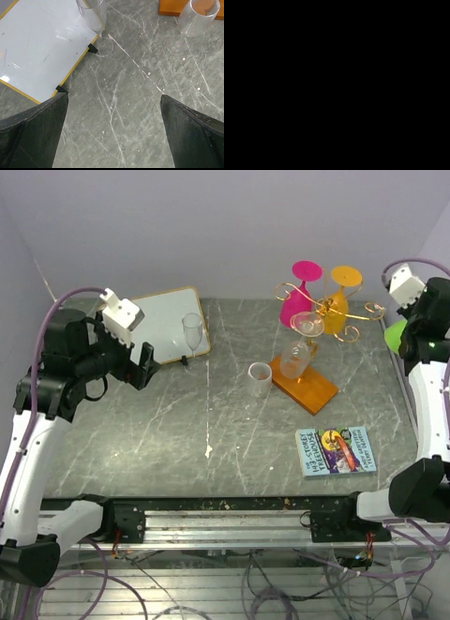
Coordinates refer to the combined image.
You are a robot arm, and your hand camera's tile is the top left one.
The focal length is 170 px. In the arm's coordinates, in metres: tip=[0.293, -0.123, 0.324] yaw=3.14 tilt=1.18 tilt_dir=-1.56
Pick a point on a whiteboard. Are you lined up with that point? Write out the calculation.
Whiteboard: at (30, 42)
Where the gripper would land if it went straight down: (122, 119)
Error right in the picture ≈ -0.225 m
Error up in the picture ≈ 0.182 m
Picture right, in the arm's axes = (cos(yaw), sin(yaw)) = (cos(3.14), sin(3.14)) = (-1.000, 0.002)
Picture up, in the arm's axes = (-sin(yaw), cos(yaw)) = (-0.002, -1.000)
Move = error right × picture right + error up × picture up = -0.225 × (-1.000, 0.002) + 0.182 × (-0.002, -1.000) = (0.225, -0.182) m
Target = tip + move = (0.293, -0.123) + (0.225, -0.182) = (0.518, -0.305) m
Distance to move = √(0.225² + (-0.182)²) = 0.289 m
Lined up (within 0.02 m)? 0.289 ≥ 0.02, so no
